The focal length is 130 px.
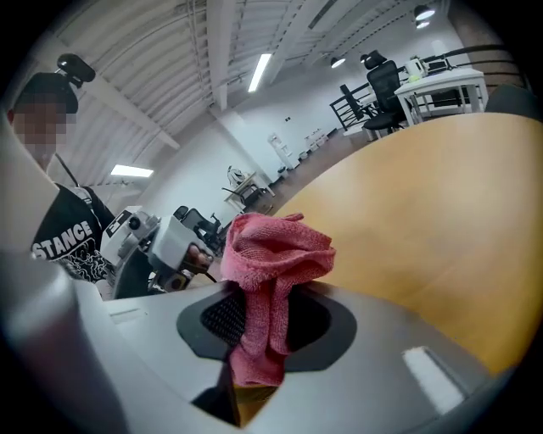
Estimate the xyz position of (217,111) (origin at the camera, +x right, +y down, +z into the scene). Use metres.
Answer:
(-1.447, -2.828, 2.826)

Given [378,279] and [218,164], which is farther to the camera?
[218,164]

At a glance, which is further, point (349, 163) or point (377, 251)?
point (349, 163)

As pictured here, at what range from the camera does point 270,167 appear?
3.71 metres

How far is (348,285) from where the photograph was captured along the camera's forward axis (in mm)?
123

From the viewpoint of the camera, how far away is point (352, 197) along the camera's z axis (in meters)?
0.22

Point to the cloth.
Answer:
(272, 272)

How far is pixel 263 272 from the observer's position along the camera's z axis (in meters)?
0.08

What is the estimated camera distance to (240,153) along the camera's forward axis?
348.7cm

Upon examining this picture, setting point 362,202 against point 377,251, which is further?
point 362,202

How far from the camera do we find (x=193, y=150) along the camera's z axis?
9.999 feet

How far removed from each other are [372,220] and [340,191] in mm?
123

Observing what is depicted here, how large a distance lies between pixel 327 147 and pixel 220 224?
3570mm

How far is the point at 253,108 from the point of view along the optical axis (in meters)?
3.25

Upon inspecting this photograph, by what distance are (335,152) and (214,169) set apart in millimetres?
3212

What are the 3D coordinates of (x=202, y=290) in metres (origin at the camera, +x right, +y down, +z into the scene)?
(-0.045, 0.051, 0.072)

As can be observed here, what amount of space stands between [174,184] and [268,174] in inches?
108.33

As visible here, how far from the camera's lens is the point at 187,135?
9.494ft
